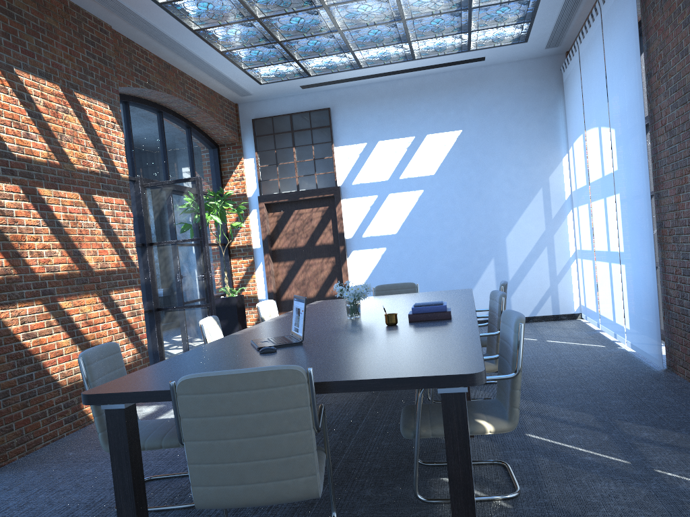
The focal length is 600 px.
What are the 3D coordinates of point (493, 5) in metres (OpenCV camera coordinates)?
(1.71, -3.19, 6.88)

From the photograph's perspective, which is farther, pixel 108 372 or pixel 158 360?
pixel 158 360

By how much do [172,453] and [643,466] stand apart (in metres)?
3.11

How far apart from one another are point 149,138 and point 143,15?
2.01 meters

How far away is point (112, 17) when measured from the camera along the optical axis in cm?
618

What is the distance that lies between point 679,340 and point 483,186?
4.70 m

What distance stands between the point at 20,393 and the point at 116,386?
240 cm

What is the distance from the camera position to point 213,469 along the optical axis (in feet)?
7.66

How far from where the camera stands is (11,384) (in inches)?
180

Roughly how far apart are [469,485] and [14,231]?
13.4ft

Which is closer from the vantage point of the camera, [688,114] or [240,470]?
[240,470]

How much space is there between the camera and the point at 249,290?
10074 millimetres

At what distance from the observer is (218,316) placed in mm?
8585

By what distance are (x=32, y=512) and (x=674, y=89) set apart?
17.7 feet

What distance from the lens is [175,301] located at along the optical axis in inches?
298

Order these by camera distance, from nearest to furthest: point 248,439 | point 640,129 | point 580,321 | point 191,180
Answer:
point 248,439
point 640,129
point 191,180
point 580,321

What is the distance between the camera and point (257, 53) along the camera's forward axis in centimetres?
770

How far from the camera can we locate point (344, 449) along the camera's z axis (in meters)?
4.07

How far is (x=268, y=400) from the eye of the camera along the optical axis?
2.28m

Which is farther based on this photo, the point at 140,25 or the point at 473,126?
the point at 473,126

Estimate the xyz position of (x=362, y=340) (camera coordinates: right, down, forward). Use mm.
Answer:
(101, 342, 3517)

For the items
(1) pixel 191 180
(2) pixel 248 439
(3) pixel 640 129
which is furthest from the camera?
(1) pixel 191 180

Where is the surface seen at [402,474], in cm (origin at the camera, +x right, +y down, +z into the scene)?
(34, 113, 352)
